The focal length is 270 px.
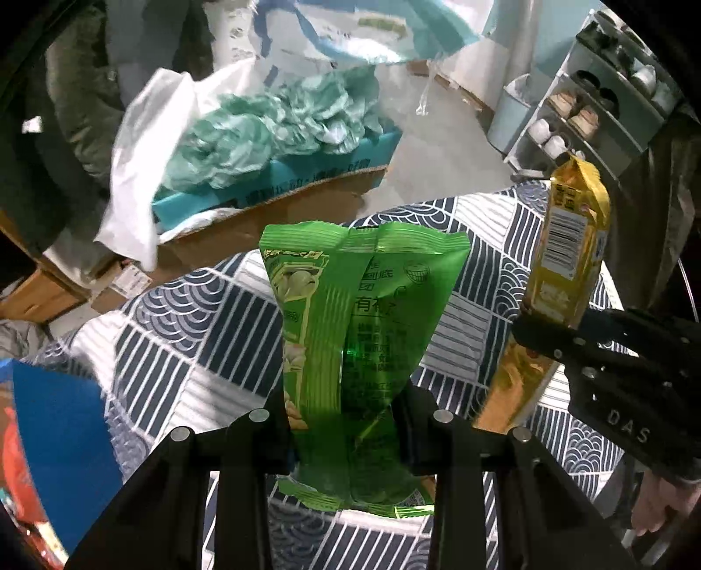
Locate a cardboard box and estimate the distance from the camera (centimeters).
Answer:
(281, 206), 33.4 centimeters

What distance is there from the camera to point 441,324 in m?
0.222

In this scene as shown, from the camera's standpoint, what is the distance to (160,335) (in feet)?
0.564

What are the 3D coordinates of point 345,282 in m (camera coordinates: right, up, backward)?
(-0.001, 0.004, -0.082)

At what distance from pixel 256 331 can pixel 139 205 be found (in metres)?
0.215

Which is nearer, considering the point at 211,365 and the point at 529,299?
the point at 529,299

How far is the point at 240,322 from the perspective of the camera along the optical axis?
0.191 metres

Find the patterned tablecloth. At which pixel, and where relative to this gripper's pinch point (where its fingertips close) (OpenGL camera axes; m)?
[197,333], offset (-0.115, 0.005, -0.050)

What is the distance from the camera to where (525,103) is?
67.1 centimetres

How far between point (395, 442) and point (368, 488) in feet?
0.072

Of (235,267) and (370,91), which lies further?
(370,91)

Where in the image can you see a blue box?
[57, 439]

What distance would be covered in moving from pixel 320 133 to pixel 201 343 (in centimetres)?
22.6

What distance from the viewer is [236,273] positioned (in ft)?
0.639

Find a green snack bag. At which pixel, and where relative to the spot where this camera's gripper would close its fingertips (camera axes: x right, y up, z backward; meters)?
(355,316), offset (0.002, 0.029, 0.053)

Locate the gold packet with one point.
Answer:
(570, 246)

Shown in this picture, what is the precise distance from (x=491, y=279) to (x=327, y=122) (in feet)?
0.764

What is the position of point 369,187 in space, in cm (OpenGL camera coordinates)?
(3.2, 17.1, -40.1)

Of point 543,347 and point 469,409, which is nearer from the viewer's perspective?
point 543,347

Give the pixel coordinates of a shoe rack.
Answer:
[609, 110]

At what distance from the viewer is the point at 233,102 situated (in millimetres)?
217

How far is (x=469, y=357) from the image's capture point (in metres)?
0.217

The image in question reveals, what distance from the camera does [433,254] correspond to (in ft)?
0.285
